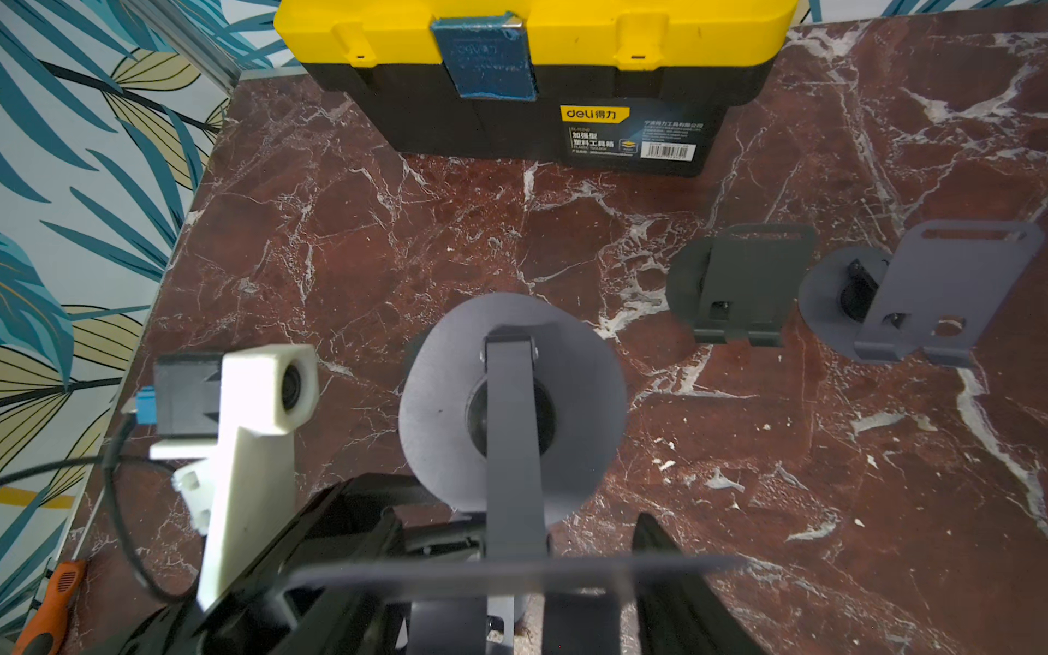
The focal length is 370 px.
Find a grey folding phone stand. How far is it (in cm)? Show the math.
Location: (882, 305)
Edges: (919, 348), (921, 223)
Span in the image = sqrt((921 - 919)^2 + (348 - 223)^2) = 125 px
True span ≈ 7.9 cm
Distance = focal length * true span / span in the image = 370 * 7.9 / 125 = 23.4 cm
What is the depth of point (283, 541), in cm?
15.0
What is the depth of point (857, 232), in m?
0.297
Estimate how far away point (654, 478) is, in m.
0.287
